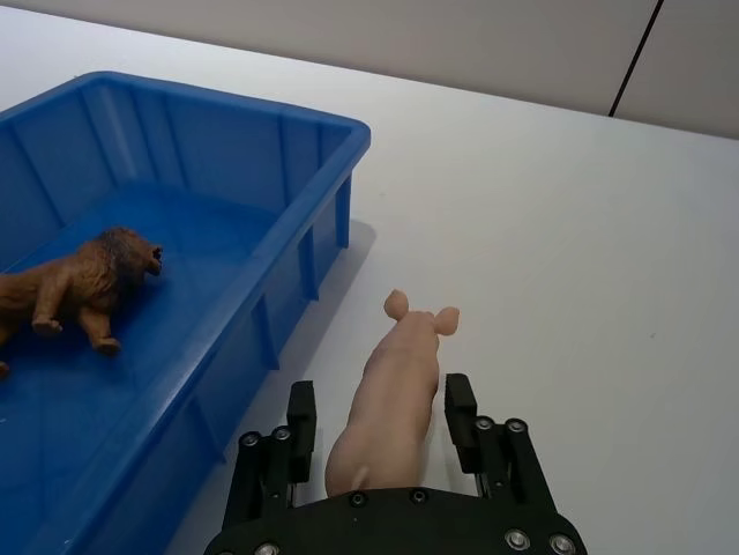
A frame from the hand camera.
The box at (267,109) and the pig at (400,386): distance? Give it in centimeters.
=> Close to 17.3cm.
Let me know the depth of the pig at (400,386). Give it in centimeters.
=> Close to 16.2cm.
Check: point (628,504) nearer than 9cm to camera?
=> No.
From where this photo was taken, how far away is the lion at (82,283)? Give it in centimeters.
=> It's roughly 20.1cm from the lens.
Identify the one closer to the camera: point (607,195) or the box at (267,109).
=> The box at (267,109) is nearer.
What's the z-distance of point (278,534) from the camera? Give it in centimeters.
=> About 10.9cm.
